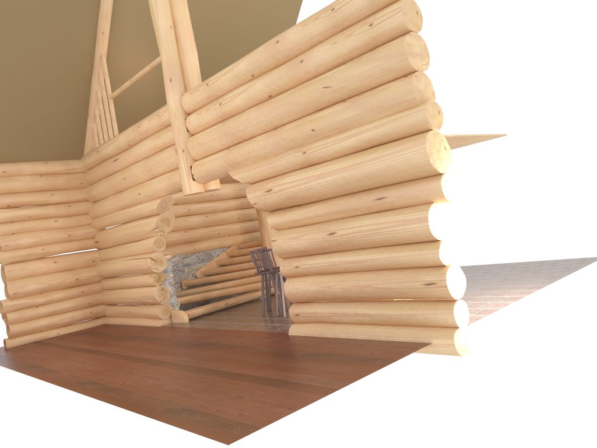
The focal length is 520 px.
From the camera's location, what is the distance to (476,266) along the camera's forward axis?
40.0 feet

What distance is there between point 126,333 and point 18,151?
5.34 meters

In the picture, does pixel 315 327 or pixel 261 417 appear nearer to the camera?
pixel 261 417

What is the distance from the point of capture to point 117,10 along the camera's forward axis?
40.1 ft

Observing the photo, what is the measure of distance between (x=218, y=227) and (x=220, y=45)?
5.12m

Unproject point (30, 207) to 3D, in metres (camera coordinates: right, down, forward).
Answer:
(-6.59, -0.39, 12.72)

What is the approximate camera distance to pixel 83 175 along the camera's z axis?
1368 centimetres

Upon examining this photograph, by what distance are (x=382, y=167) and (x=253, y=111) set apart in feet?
8.97

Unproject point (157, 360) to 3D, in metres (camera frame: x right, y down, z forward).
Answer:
(-2.14, 2.07, 7.86)

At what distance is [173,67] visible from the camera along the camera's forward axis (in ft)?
32.0

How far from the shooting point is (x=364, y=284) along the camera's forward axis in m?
6.84

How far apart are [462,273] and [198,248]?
879 cm

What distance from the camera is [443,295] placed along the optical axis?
602cm

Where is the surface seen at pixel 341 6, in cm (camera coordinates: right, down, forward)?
(55, -279, 665)

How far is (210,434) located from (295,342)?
10.1ft

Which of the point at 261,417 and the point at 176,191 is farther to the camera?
the point at 176,191

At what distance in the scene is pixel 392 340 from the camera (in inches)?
257

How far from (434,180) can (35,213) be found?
10477 millimetres

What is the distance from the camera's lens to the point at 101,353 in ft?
30.4

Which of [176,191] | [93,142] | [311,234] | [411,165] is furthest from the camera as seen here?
[93,142]

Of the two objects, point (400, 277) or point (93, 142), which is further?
point (93, 142)

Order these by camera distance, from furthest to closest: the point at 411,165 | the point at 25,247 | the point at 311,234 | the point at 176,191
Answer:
1. the point at 25,247
2. the point at 176,191
3. the point at 311,234
4. the point at 411,165

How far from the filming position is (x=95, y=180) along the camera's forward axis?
13.4m
